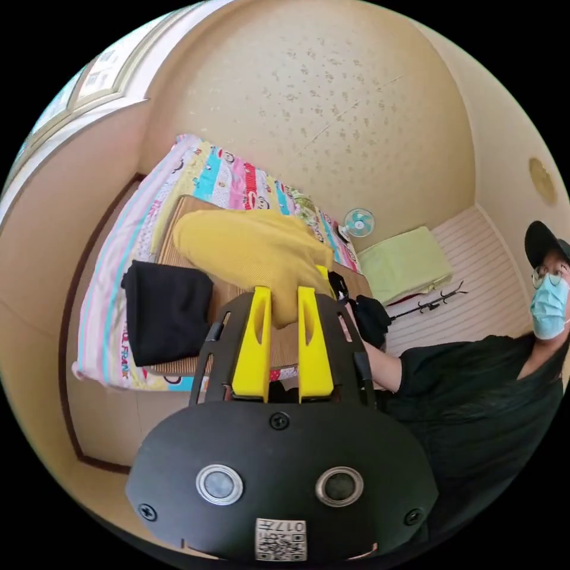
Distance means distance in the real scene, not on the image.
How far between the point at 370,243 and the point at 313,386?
2.837 metres

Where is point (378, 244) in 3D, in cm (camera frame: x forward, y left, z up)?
(247.0, -150.0, 76.9)

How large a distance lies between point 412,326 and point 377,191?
7.078 ft

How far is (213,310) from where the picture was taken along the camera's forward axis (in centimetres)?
53.7

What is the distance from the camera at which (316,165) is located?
1296mm

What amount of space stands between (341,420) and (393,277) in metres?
2.801

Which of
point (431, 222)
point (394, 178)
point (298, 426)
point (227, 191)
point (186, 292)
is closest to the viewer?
point (298, 426)

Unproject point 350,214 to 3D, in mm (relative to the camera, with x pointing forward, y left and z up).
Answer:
(1666, -689, 849)

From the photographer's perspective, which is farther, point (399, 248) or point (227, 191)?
point (399, 248)

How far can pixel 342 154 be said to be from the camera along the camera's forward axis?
1185 mm

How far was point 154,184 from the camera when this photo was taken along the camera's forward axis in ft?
1.869

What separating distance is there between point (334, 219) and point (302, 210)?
698mm

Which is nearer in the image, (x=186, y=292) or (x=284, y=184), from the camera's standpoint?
(x=186, y=292)

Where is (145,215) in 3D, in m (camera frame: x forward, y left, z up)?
(0.519, 0.612, 0.326)

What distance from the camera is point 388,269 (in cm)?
236.1

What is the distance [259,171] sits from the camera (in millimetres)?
1256

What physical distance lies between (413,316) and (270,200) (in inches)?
107.92

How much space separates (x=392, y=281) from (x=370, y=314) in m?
1.547

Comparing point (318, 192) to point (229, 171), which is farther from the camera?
point (318, 192)

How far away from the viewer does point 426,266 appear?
2005mm

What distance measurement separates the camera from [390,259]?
2342 millimetres

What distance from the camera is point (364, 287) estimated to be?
5.658 feet

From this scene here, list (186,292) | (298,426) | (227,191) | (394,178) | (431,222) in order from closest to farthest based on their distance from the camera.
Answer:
(298,426)
(186,292)
(227,191)
(394,178)
(431,222)
